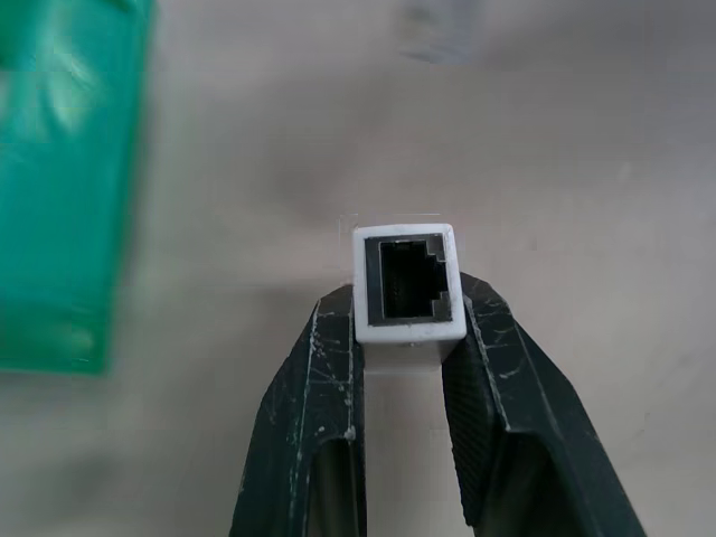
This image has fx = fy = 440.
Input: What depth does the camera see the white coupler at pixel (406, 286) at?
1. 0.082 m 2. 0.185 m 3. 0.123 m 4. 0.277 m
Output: 1
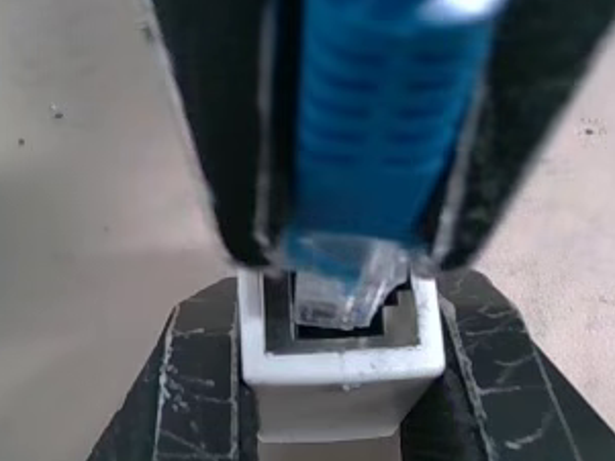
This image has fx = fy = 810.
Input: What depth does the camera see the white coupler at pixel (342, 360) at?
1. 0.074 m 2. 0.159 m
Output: 1
